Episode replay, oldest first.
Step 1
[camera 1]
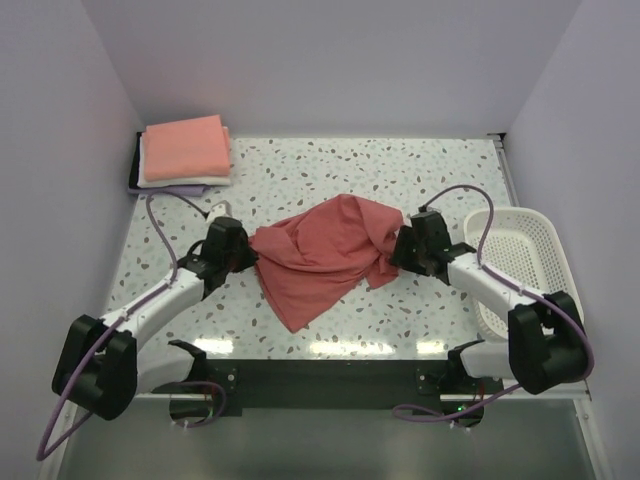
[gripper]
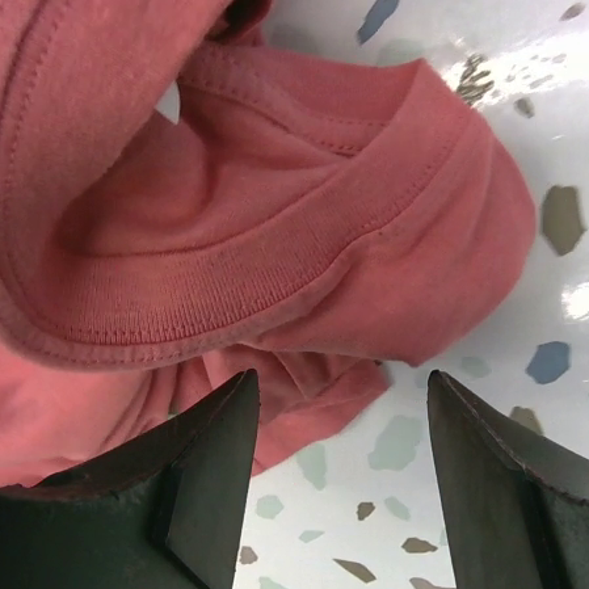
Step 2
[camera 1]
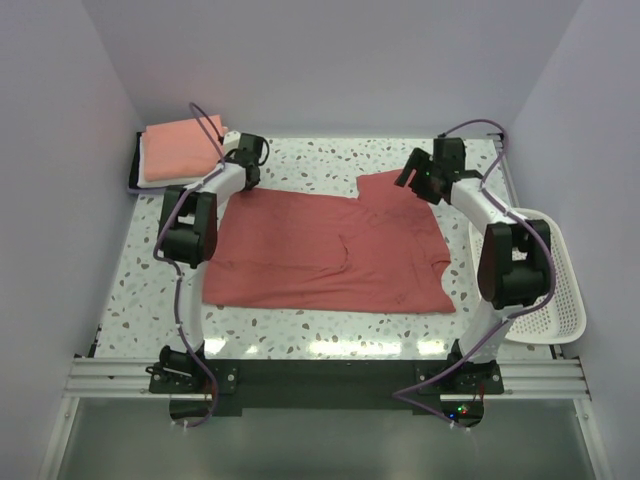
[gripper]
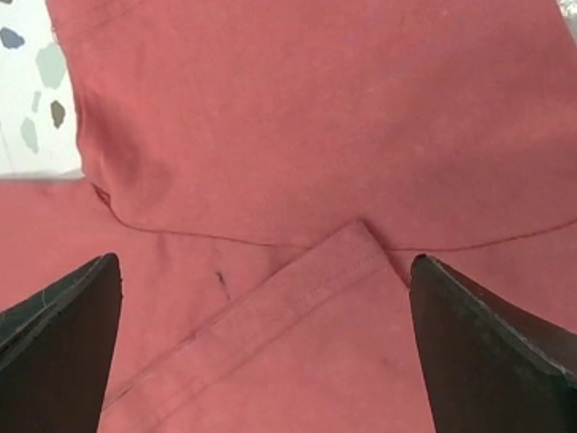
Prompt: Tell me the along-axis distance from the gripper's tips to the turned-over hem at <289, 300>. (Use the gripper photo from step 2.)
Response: ~4.9cm

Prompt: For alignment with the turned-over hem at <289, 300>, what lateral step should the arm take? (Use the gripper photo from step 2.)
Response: Right 0.9cm

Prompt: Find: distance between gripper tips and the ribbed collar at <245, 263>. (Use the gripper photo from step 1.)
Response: ~4.4cm

